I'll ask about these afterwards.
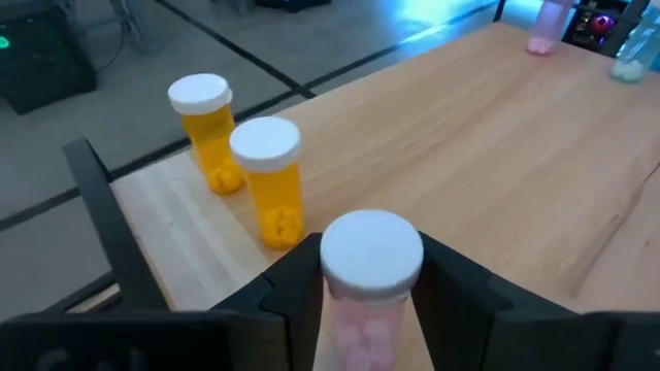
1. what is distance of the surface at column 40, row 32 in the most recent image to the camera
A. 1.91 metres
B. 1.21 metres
A
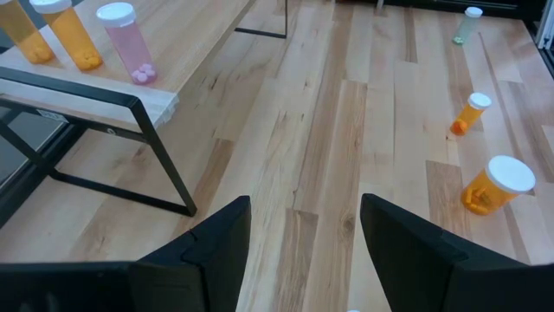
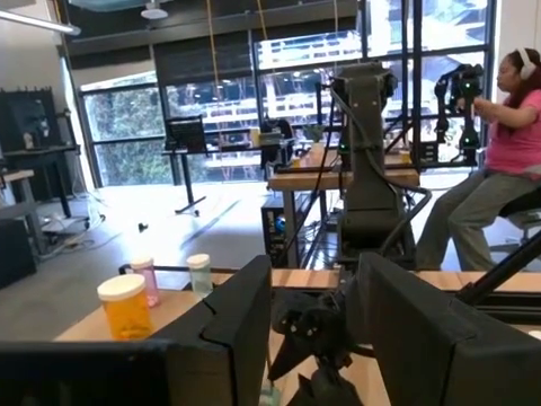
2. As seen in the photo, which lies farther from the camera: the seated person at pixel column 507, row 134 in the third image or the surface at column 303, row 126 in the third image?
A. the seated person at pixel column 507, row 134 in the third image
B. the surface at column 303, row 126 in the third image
B
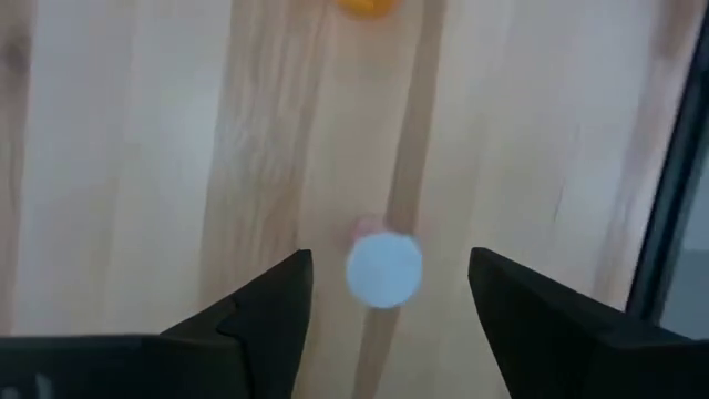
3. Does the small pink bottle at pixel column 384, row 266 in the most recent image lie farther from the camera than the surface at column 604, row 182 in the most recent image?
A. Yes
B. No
B
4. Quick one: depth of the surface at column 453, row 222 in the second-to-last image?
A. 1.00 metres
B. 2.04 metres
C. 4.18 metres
B
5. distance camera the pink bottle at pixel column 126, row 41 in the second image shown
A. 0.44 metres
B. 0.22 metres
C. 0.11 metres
B
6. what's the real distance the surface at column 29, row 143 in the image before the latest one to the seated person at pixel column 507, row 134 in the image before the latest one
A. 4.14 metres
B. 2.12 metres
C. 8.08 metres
A
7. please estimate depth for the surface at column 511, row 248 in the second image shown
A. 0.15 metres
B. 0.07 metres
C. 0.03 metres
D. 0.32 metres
D
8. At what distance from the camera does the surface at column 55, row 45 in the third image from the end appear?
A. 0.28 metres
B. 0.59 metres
A
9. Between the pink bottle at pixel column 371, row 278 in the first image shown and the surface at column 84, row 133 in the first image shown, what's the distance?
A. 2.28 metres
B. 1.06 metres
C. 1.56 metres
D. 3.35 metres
A
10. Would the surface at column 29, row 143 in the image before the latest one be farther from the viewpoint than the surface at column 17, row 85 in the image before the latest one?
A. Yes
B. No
B
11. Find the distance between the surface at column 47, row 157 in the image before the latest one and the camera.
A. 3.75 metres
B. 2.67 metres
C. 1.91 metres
A
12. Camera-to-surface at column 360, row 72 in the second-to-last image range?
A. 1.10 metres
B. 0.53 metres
B
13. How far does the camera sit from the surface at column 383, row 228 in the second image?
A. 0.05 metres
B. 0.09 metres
B
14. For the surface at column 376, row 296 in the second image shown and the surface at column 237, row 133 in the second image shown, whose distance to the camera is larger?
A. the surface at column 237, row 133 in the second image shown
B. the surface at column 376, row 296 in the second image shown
A
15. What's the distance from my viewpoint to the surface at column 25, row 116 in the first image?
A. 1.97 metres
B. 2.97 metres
A
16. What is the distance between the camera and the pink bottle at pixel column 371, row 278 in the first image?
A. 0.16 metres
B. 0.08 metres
B
